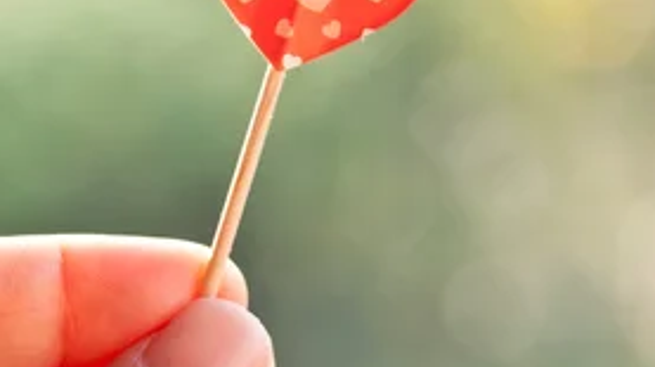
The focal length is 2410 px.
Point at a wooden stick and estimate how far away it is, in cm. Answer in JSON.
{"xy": [242, 183], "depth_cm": 30.1}
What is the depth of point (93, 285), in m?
0.335
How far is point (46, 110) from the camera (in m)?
0.402
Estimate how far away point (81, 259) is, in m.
0.338
